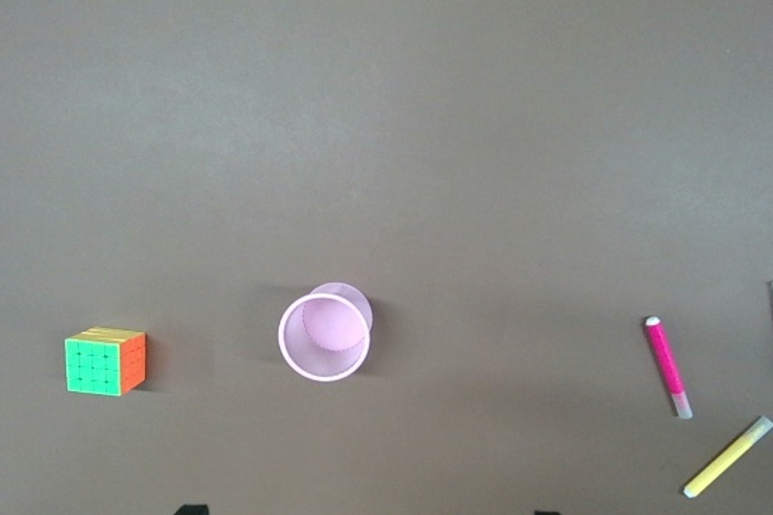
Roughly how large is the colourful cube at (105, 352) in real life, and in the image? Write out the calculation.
Real size ~ 7.7 cm
Edge pixels: (105, 328), (105, 394)
Size in the image = 394 - 328 = 66 px
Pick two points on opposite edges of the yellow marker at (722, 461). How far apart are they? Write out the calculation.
Real size ~ 13.3 cm
Edge pixels: (686, 496), (768, 419)
Size in the image = sqrt((768 - 686)**2 + (496 - 419)**2) = 112 px
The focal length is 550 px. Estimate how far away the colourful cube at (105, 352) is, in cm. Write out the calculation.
Distance from the camera = focal length * real size / size in the image = 550 * 7.7 / 66 = 64.2 cm
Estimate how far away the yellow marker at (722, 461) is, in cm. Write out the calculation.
Distance from the camera = focal length * real size / size in the image = 550 * 13.3 / 112 = 65.3 cm
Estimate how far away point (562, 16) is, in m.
0.555
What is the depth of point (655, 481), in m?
0.676
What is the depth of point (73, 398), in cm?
67.0
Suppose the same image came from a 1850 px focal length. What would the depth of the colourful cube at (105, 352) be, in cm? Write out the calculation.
Distance from the camera = focal length * real size / size in the image = 1850 * 7.7 / 66 = 215.8 cm
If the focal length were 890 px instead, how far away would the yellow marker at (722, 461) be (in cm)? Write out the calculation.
Distance from the camera = focal length * real size / size in the image = 890 * 13.3 / 112 = 105.7 cm
